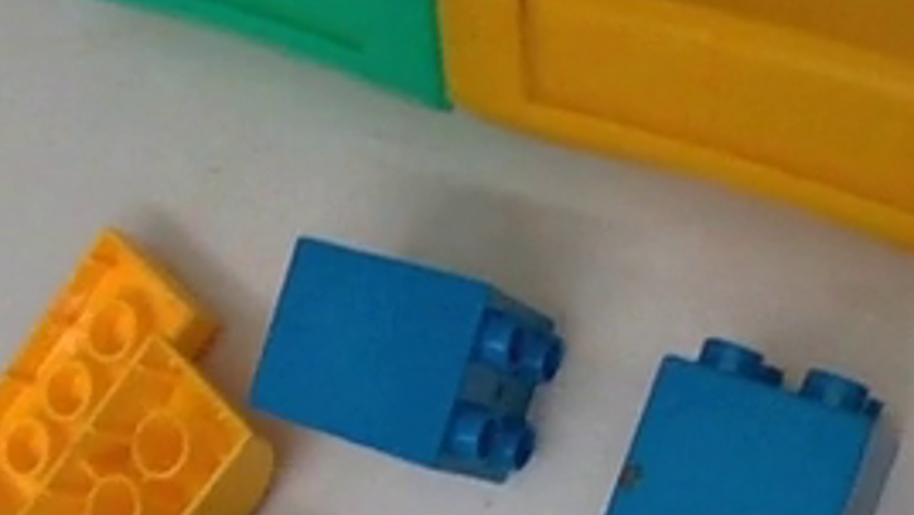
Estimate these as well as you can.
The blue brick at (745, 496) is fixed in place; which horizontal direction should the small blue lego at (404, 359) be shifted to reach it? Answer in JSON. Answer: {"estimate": "right"}
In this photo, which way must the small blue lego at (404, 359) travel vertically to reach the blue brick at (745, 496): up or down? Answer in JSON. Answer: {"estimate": "down"}
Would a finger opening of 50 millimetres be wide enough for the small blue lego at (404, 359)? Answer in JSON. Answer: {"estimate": true}
